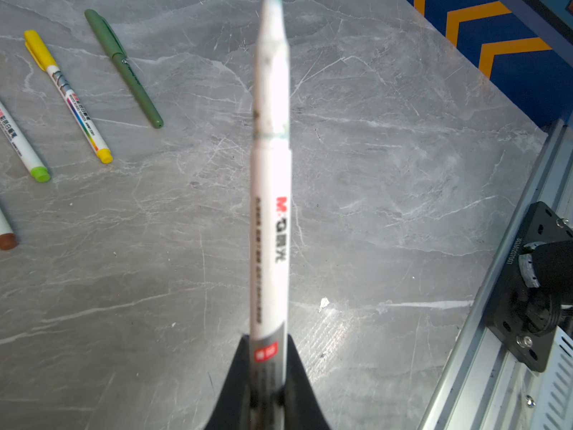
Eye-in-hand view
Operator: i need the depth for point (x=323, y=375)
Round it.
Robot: I'd say 20cm.
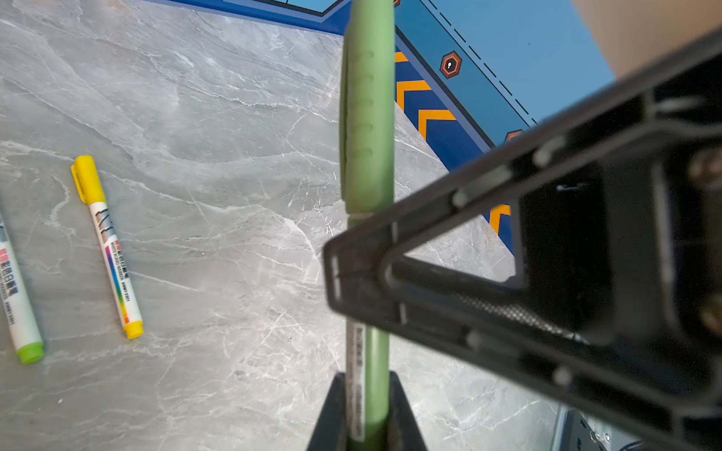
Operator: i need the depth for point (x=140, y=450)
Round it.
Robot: I'd say 18cm.
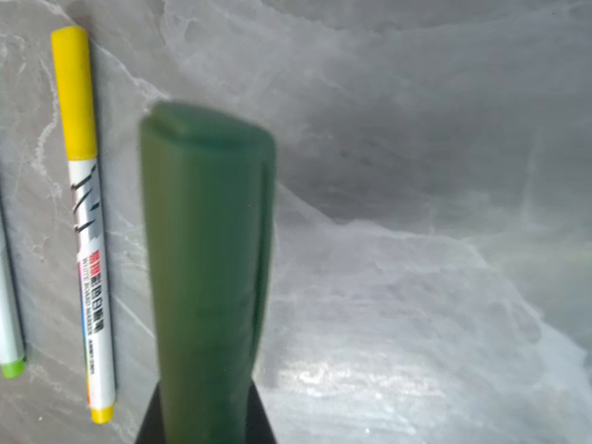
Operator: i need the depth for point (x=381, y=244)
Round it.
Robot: I'd say 13cm.
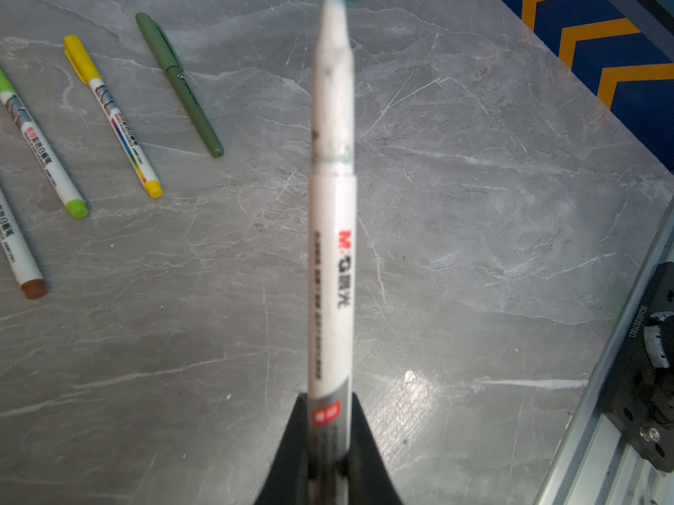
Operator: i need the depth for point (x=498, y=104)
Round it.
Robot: I'd say 34cm.
